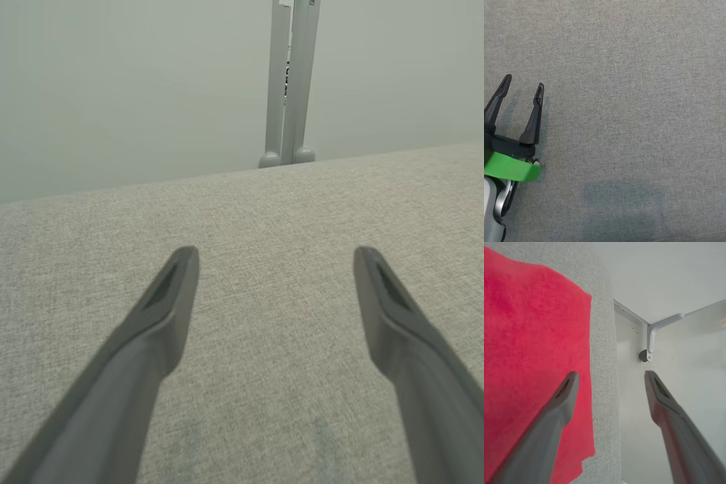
From the lens, the grey post at (297, 60) is about 60.2 cm away.
Looking through the camera, the point at (70, 79) is about 51.1 cm away.
The distance from the camera to the point at (382, 310) is 7.9 cm.
Comparing the point at (81, 103) with the point at (141, 170), the nearer to the camera is the point at (81, 103).
The distance between the lens and the point at (265, 155) is 67.5 cm.
